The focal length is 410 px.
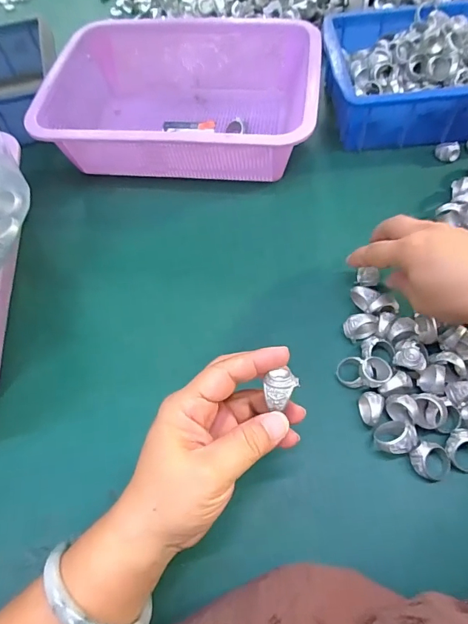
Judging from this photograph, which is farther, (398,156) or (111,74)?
(111,74)

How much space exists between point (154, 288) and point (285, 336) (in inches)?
5.52

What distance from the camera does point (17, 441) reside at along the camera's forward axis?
34.0cm

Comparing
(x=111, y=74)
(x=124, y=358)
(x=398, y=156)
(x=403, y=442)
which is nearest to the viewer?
(x=403, y=442)

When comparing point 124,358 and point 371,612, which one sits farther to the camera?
point 124,358

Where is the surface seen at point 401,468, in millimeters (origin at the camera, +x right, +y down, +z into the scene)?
(127, 119, 312)

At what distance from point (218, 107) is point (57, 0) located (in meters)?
0.414

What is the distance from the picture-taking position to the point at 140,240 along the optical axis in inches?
17.32

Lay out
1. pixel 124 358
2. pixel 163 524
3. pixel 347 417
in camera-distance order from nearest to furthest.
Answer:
pixel 163 524
pixel 347 417
pixel 124 358

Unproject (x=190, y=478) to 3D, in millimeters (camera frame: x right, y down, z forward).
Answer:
(-23, 88, 218)

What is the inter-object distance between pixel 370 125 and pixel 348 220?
11.3 cm

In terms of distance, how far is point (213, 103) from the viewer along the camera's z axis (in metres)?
0.558

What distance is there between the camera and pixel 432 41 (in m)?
0.455

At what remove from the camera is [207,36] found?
54.2 centimetres

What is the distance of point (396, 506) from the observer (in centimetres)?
30.3

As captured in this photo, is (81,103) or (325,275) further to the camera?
(81,103)

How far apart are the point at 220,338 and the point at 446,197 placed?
0.935ft

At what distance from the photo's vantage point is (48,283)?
16.34 inches

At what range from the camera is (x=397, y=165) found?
0.471 m

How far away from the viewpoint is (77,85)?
1.636 feet

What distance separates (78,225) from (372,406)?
35.3cm

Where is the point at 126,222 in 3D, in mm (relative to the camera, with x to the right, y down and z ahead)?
(-119, -99, 453)

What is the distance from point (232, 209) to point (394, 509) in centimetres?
31.8
